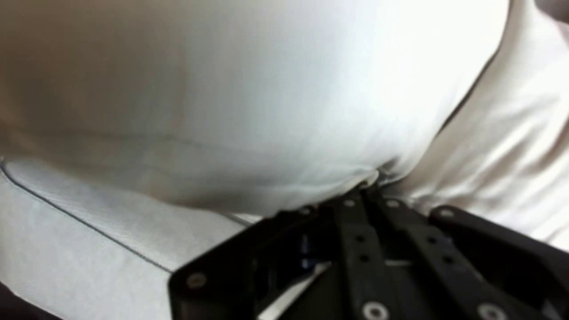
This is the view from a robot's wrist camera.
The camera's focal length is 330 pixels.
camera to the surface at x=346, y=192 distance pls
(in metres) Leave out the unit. 0.137
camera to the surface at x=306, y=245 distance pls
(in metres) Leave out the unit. 0.121
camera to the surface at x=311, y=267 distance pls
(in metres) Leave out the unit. 0.126
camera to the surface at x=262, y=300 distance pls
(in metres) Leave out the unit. 0.101
